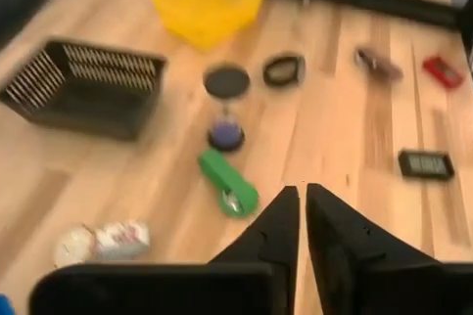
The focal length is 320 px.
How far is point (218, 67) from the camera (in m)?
0.324
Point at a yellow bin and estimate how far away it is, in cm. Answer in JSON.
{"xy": [210, 3], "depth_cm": 55.8}
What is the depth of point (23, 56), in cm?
43.4
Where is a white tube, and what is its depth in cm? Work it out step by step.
Position in the image: (110, 242)
Opposite edges: (54, 248), (149, 239)
Size in pixels = √((149 − 54)² + (248 − 239)²) = 95 px
Real size ≈ 8.4 cm
Distance = focal length × real size ÷ size in pixels = 320 × 8.4 ÷ 95 = 28.3 cm
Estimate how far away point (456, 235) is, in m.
0.355
